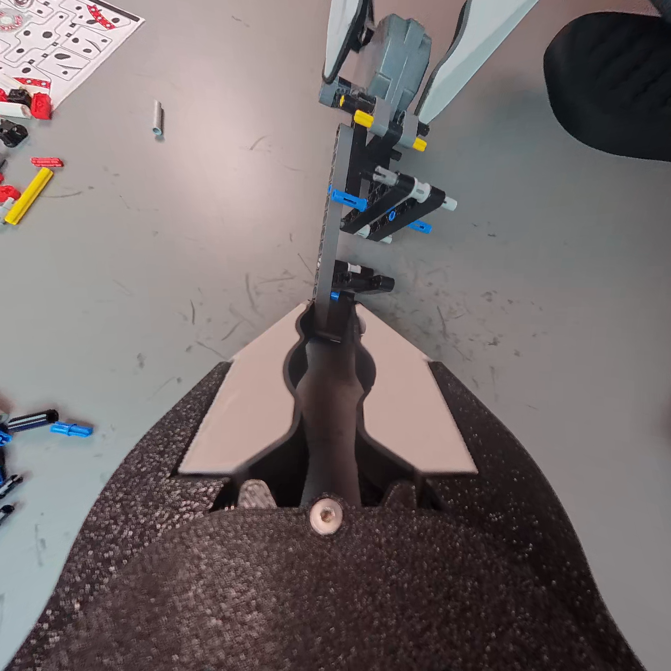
[request] Give the depth of the point at [277, 117] relative to the camera.
1: 0.197 m
2: 0.366 m
[reply] 1
[request] Compute the depth of the point at [0, 24] in camera coordinates.
1: 0.407 m
2: 0.199 m
[reply] 2
[request] Give me the range from the camera to the point at [666, 10].
1: 0.205 m
2: 0.099 m
3: 0.427 m
4: 0.888 m
[reply] 1
